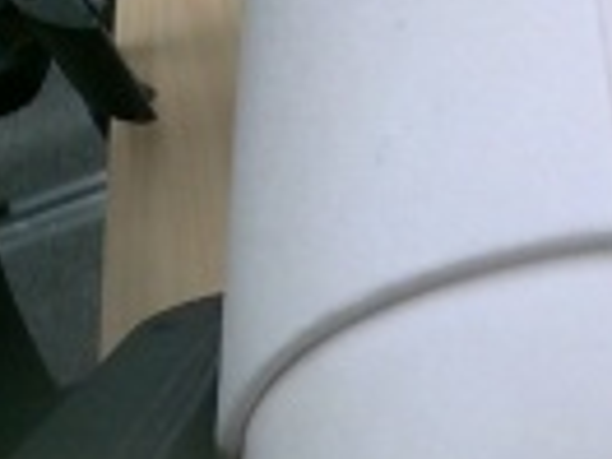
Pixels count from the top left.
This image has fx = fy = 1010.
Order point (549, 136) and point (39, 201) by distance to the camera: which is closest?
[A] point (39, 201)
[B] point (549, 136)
B
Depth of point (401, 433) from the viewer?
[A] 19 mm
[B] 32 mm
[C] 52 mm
C
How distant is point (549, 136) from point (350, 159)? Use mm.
13 mm.
